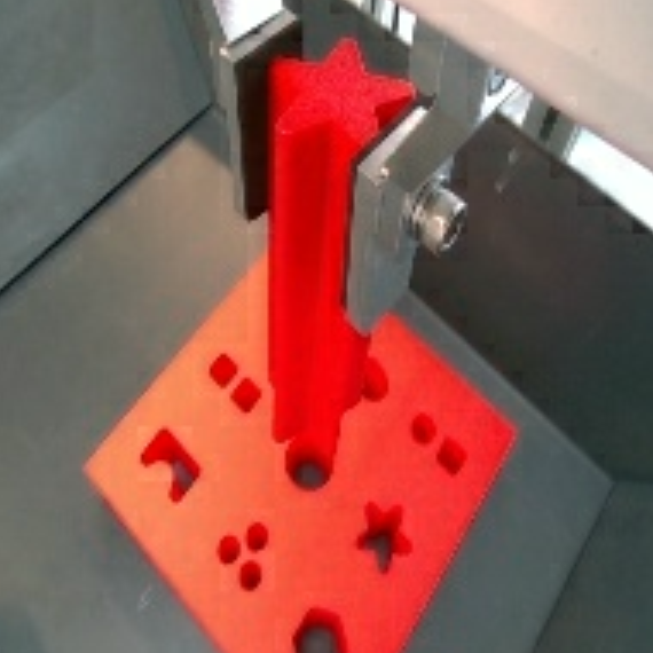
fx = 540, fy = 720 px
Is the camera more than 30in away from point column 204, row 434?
No
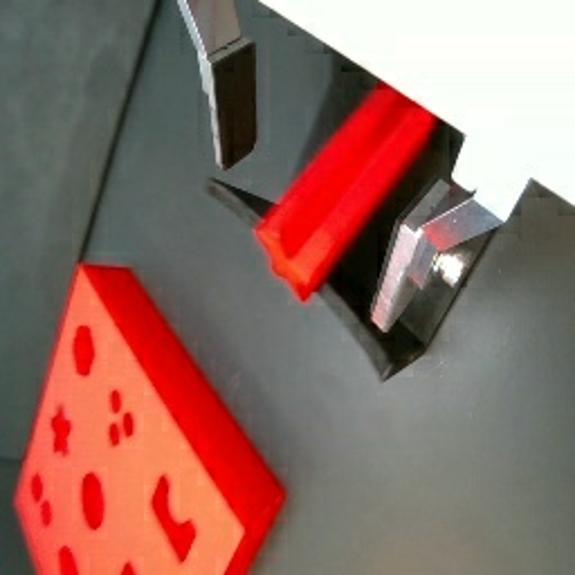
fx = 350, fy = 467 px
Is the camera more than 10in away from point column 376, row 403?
No
